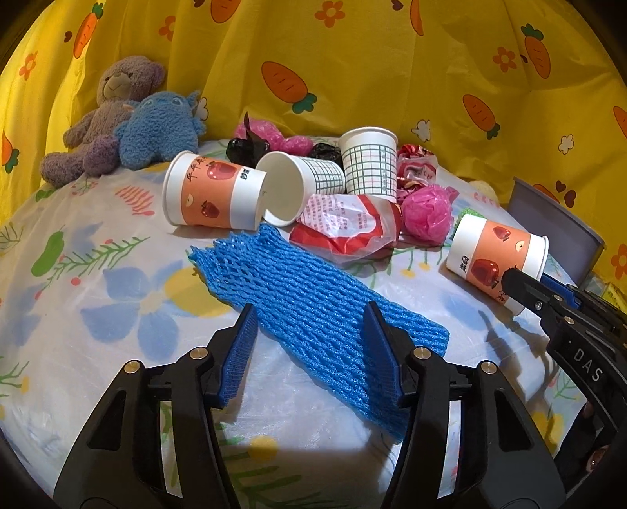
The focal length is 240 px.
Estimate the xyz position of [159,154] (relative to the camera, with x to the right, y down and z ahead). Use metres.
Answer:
(-0.290, -0.183, 0.364)

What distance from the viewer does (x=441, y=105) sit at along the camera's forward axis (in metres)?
0.474

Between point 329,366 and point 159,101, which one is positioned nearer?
point 329,366

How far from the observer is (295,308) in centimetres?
12.7

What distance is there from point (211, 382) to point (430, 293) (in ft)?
0.515

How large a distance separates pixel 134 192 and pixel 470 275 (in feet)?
1.315

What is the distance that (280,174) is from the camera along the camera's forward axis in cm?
20.0

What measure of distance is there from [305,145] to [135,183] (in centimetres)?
26.7

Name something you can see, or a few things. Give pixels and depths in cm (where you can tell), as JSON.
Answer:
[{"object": "yellow carrot-print curtain", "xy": [352, 58], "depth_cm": 39.7}, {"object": "bed", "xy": [98, 274]}]

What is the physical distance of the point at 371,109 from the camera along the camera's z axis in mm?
469

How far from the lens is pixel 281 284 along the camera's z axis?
0.457 ft

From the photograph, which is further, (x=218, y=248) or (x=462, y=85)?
(x=462, y=85)

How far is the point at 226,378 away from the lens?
6.8cm

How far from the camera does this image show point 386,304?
13.9cm

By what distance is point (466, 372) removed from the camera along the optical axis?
6.6cm

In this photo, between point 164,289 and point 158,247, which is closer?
point 164,289

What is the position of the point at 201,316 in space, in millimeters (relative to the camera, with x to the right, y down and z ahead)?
(-65, 40, 127)

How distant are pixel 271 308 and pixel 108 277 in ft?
0.449
